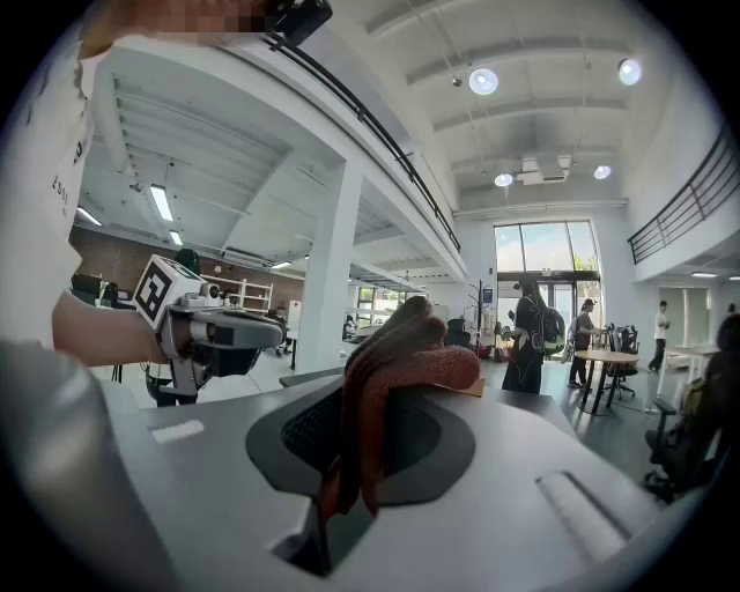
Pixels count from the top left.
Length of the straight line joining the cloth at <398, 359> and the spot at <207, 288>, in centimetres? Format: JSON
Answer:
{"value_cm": 25.5}
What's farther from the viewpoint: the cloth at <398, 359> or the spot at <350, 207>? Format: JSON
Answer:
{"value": "spot at <350, 207>"}
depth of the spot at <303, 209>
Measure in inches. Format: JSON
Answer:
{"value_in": 110.7}
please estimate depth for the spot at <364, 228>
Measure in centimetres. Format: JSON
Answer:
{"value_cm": 352.2}
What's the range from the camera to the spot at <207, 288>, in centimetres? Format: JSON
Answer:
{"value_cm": 18.6}
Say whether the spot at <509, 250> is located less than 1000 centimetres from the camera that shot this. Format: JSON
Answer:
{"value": true}
